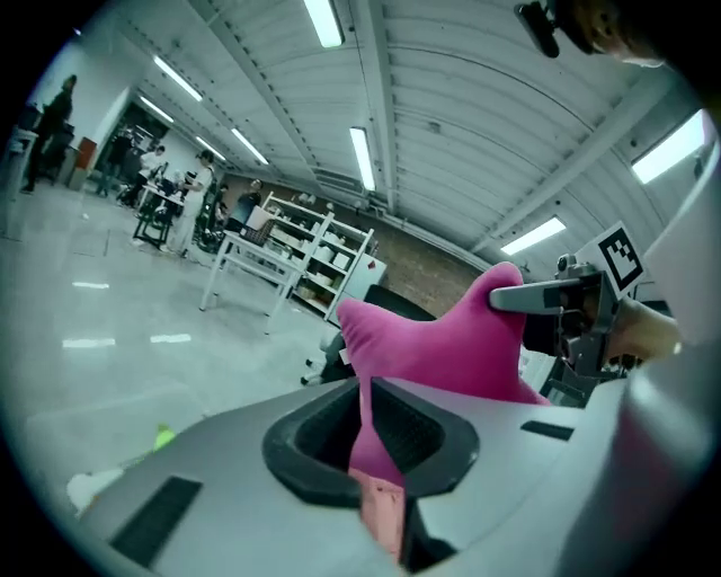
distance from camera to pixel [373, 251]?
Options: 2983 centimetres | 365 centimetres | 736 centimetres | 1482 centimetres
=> 365 centimetres
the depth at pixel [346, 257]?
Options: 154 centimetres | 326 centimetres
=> 326 centimetres
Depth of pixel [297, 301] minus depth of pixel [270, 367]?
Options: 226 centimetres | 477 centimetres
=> 226 centimetres
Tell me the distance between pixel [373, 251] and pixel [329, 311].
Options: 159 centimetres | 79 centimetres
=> 159 centimetres
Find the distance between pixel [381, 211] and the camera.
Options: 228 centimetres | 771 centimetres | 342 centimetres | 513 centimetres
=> 342 centimetres
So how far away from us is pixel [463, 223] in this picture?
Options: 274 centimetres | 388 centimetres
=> 274 centimetres
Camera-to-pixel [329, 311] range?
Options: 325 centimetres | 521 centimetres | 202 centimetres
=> 325 centimetres
